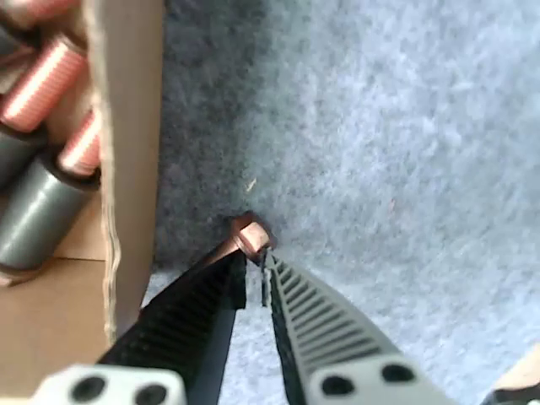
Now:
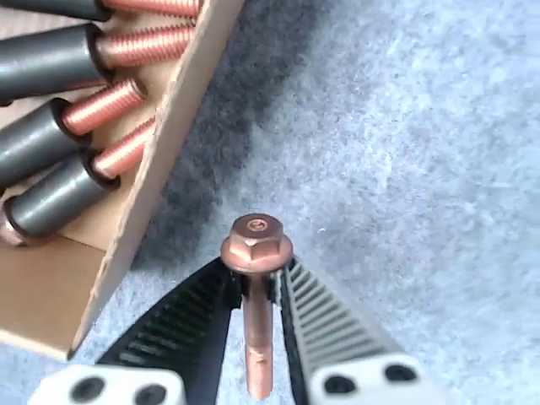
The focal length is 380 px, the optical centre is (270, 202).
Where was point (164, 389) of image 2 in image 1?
on the gripper
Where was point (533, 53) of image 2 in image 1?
out of view
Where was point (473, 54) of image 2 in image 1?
out of view
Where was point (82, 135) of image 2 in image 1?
moved
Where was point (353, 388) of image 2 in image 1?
on the gripper
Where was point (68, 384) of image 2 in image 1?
on the gripper
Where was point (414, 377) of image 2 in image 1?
on the gripper
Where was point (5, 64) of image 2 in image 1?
out of view
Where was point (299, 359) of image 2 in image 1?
on the gripper
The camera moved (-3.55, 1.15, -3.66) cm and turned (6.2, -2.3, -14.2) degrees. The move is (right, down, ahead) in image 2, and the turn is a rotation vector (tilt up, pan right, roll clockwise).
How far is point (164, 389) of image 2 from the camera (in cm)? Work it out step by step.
Same point in image 1: it moves with the camera, so can't triangulate
Depth by eye ≈ 7.2 cm
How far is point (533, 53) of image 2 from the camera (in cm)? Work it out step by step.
Same point in image 1: out of view, so can't triangulate
Depth by eye ≈ 12.3 cm
